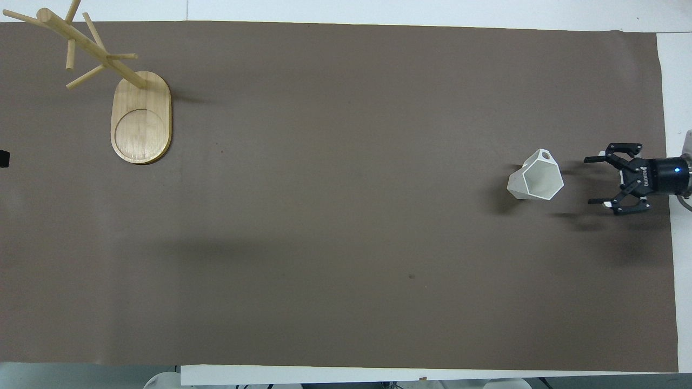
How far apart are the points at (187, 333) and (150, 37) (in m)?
0.698
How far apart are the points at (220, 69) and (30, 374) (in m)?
1.646
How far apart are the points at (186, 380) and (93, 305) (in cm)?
26.5
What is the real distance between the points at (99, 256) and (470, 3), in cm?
105.0
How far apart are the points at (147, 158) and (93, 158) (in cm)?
13.1
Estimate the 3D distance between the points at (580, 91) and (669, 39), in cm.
25.3
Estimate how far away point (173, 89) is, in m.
0.870
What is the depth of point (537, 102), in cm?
87.6
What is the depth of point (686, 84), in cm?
87.9
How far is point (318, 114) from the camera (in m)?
0.873
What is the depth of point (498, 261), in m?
0.842
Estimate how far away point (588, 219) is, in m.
0.847
